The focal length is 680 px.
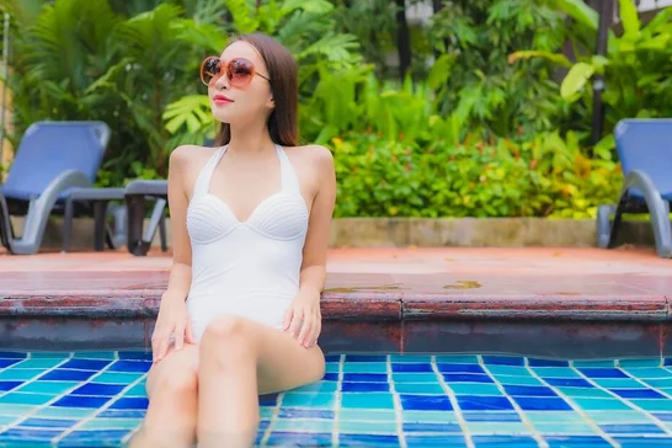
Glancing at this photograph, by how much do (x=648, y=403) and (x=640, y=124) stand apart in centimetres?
476

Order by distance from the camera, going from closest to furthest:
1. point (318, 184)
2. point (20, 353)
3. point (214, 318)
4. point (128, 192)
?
point (214, 318)
point (318, 184)
point (20, 353)
point (128, 192)

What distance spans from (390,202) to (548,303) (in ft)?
13.8

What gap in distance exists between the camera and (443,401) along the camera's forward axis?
1.80 metres

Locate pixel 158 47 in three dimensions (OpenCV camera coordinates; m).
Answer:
(-1.79, -1.78, 6.87)

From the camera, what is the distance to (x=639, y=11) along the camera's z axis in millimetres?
10363

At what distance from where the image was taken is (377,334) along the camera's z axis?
2337 mm

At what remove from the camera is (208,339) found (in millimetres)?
1542

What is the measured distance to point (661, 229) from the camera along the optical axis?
4.91m

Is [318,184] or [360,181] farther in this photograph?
[360,181]

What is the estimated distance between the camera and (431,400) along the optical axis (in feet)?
5.93

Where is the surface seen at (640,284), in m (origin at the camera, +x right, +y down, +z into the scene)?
(1.26, 0.25, 2.81)

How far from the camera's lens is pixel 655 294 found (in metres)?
2.36

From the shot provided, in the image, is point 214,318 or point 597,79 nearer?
point 214,318

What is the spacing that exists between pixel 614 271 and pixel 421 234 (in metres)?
2.86

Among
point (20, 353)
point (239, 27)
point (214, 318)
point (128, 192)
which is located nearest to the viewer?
point (214, 318)

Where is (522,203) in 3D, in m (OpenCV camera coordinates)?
(1.80, -0.20, 6.55)

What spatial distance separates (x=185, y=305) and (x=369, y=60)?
8.64 m

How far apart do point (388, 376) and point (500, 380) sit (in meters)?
0.34

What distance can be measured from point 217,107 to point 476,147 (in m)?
5.29

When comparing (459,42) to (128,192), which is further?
(459,42)

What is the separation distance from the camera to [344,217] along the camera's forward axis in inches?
255

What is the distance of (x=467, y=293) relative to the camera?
94.3 inches
